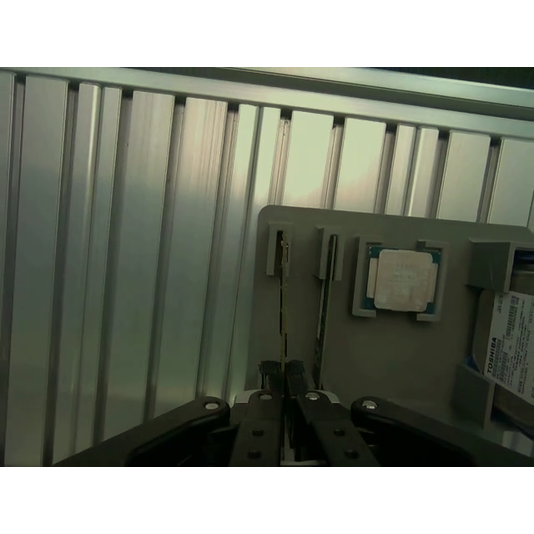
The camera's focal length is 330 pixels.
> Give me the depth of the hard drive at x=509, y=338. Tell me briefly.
Maybe 8.2 inches.
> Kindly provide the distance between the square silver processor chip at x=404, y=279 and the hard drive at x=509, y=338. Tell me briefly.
Around 2.9 inches.
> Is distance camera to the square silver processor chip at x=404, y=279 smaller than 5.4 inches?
no
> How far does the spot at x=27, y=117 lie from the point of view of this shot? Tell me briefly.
Roughly 9.7 inches.
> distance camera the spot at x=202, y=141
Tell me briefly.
Roughly 9.8 inches from the viewpoint.
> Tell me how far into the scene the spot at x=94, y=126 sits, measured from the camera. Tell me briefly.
The spot at x=94, y=126 sits about 9.7 inches away.
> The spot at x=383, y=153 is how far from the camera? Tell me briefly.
Approximately 9.9 inches.
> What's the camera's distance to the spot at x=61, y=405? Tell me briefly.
10.4 inches from the camera.
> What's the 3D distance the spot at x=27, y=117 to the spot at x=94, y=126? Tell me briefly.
Just about 2.0 inches.
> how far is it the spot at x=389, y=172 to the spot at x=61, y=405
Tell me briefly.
approx 12.6 inches
